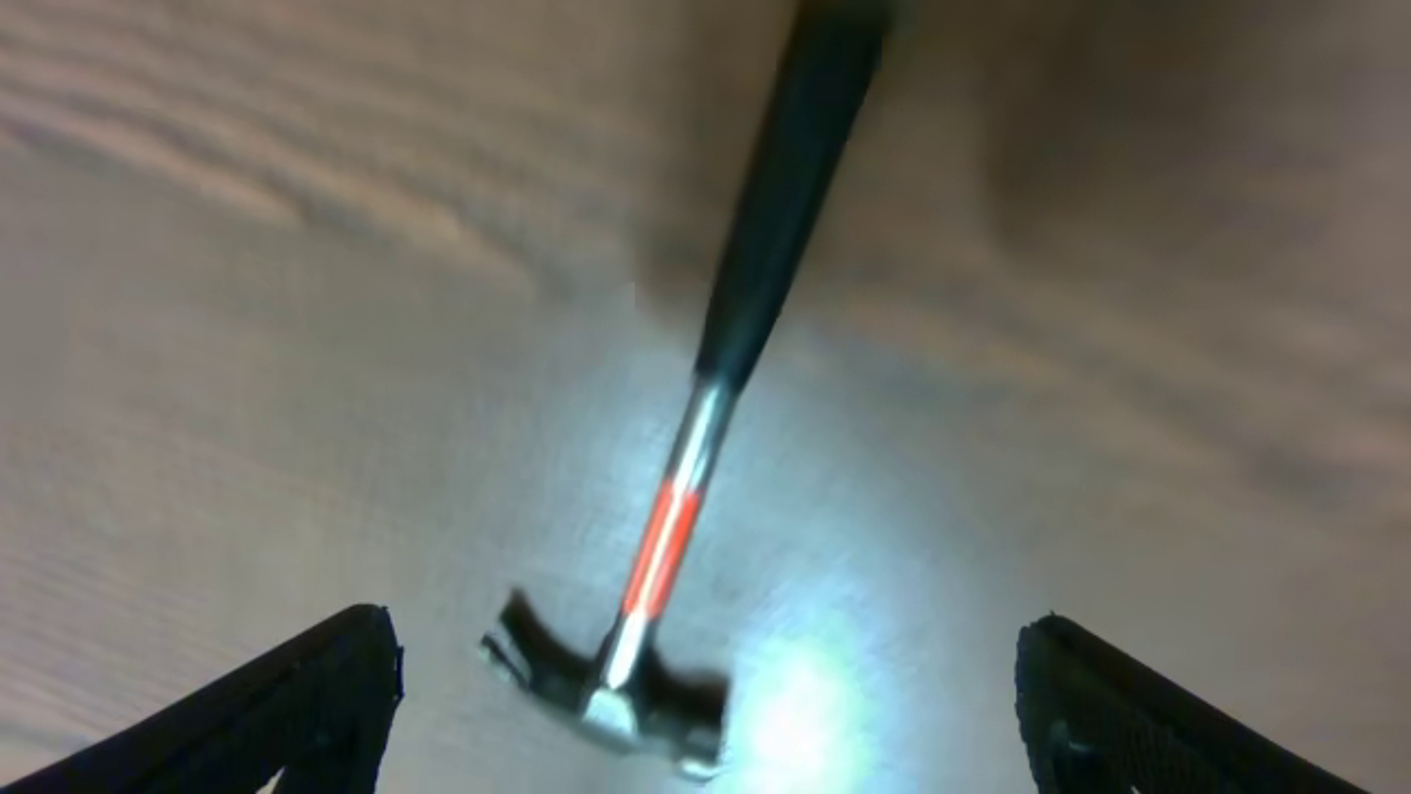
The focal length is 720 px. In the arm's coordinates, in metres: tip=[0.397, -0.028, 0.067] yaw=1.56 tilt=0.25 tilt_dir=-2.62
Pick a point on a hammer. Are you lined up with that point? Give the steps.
Hammer: at (640, 709)
Spot straight below the gripper: (748, 464)
Gap right in the picture: about -0.024 m
Gap up in the picture: about -0.063 m
Picture right, in the arm's axes = (cos(yaw), sin(yaw)) = (cos(1.56), sin(1.56)) = (0.011, 1.000)
Picture up, in the arm's axes = (-sin(yaw), cos(yaw)) = (-1.000, 0.011)
Move = gap right * picture right + gap up * picture up = -0.024 * (0.011, 1.000) + (-0.063) * (-1.000, 0.011) = (0.063, -0.025) m
Goal = tip + move = (0.397, -0.028) + (0.063, -0.025) = (0.460, -0.053) m
Distance to move = sqrt(0.063^2 + (-0.025)^2) = 0.068 m
Lined up (within 0.02 m)? 0.068 >= 0.02, so no
